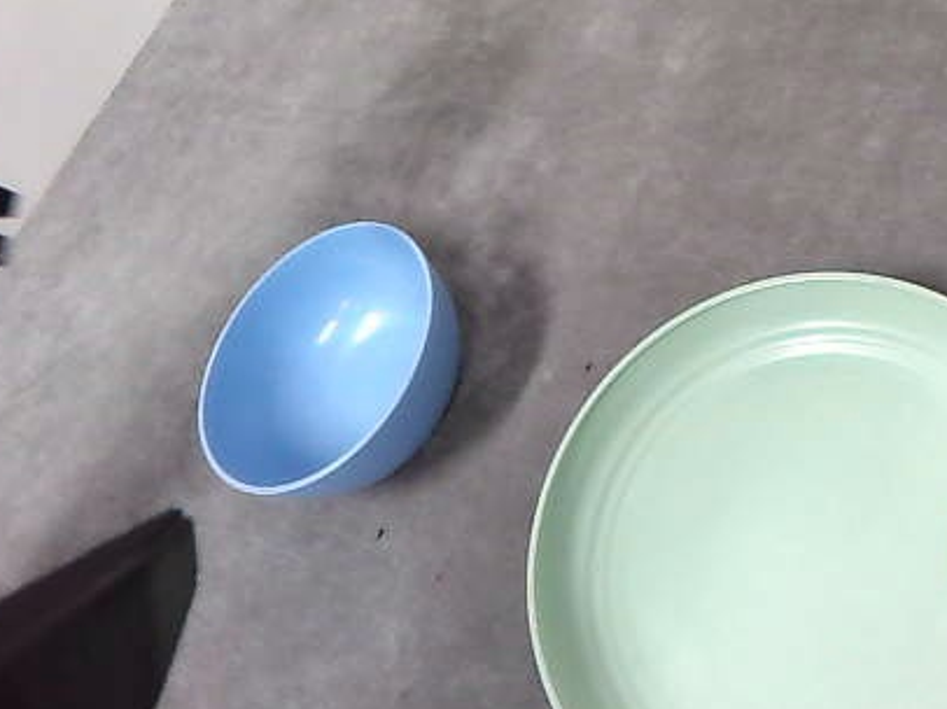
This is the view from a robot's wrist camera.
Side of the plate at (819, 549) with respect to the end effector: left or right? right
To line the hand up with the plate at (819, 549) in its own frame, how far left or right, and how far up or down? right 8.3 cm / down 14.5 cm
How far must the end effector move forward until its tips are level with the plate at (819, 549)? 20.5 cm
